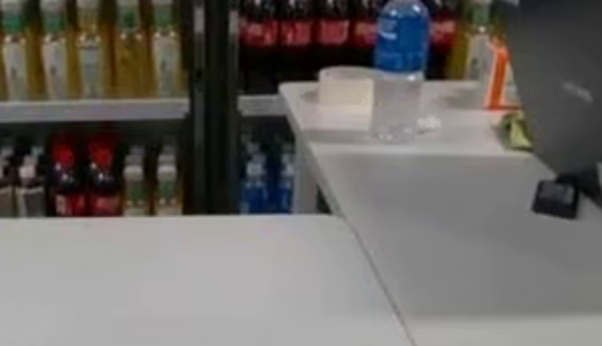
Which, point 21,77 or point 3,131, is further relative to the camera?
point 3,131

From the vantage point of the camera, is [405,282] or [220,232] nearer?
[405,282]

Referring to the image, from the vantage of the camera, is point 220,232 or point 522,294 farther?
point 220,232

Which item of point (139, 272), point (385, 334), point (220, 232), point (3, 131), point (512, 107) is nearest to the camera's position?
point (385, 334)

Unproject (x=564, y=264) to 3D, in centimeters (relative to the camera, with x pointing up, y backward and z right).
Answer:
(-7.9, -59.5, 21.8)

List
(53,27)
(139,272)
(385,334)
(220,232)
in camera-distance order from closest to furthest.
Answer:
(385,334) → (139,272) → (220,232) → (53,27)

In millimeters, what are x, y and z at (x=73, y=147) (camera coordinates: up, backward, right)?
(55, -1365, -481)

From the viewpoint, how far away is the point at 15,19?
1.22m

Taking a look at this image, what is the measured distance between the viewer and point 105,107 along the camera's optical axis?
1.26 metres

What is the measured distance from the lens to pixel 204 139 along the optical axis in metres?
1.25

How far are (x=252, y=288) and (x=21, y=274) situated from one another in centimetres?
18.7

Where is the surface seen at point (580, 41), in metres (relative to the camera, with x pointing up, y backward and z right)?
(0.110, -0.618, 0.233)

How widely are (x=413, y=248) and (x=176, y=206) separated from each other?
0.85m

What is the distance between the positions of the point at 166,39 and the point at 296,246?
79.7cm

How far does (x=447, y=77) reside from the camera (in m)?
1.41

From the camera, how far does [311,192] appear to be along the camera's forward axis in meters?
1.21

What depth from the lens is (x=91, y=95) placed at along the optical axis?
127.3 centimetres

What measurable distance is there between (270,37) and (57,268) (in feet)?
2.84

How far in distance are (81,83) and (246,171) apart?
37.9 centimetres

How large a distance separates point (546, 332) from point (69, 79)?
3.387ft

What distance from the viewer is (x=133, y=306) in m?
0.48

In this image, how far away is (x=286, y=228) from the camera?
62.0cm

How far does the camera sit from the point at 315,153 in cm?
84.4
